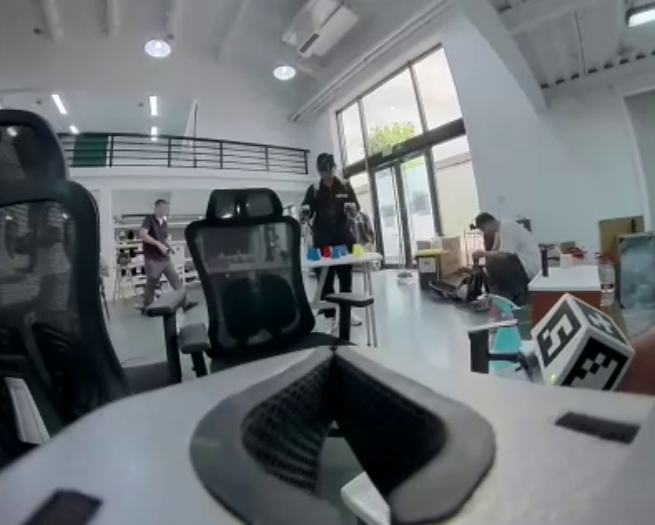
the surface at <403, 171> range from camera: 5.08 meters
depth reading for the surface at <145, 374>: 0.75 meters
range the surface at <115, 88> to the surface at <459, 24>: 7.48 meters
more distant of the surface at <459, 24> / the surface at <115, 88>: the surface at <115, 88>
